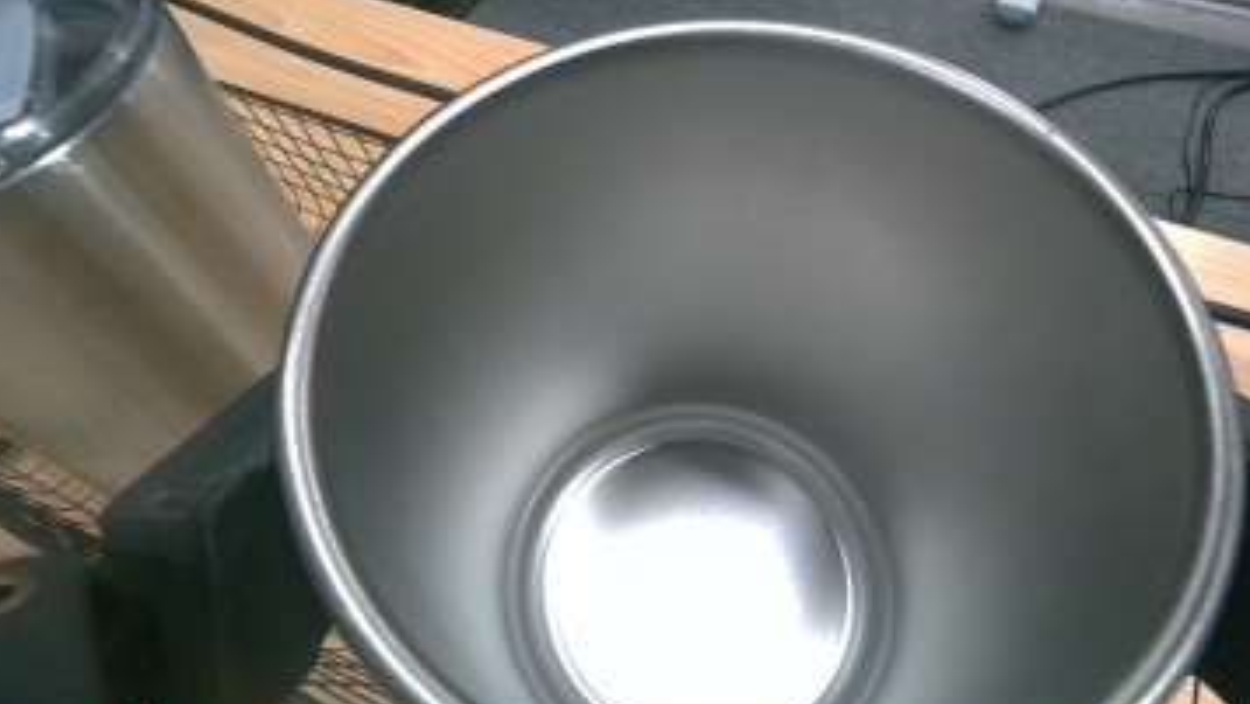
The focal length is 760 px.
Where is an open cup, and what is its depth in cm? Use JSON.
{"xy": [758, 422], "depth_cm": 11.8}
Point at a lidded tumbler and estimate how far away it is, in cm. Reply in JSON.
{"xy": [71, 246], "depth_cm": 13.7}
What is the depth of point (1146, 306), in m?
0.07
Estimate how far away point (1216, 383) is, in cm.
6.6
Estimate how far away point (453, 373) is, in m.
0.09
